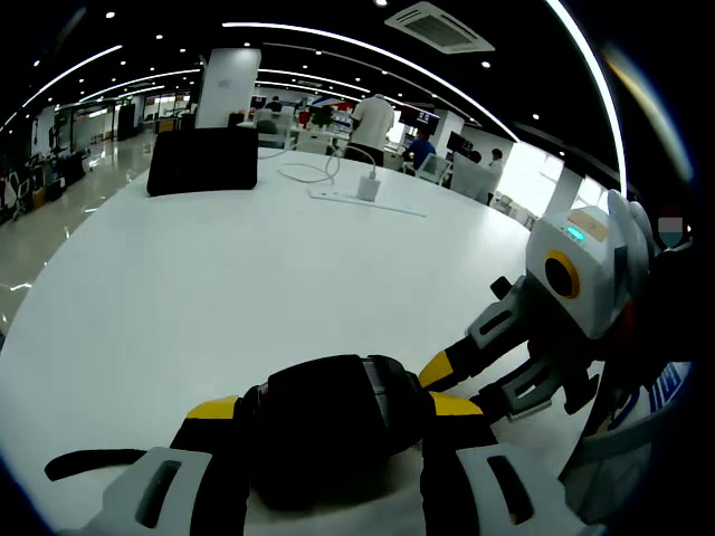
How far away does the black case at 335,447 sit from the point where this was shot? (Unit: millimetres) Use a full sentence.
The z-distance from the camera to the black case at 335,447 is 63 millimetres.
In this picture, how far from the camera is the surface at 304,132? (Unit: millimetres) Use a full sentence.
The surface at 304,132 lies at roughly 2618 millimetres from the camera.
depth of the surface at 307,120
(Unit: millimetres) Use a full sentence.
The camera sees the surface at 307,120 at a depth of 2967 millimetres.
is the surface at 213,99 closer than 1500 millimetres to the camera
Nope
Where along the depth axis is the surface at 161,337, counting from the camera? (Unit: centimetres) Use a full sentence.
The z-distance from the camera to the surface at 161,337 is 14.6 centimetres.
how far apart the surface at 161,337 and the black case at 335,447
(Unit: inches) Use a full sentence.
The surface at 161,337 and the black case at 335,447 are 6.5 inches apart.
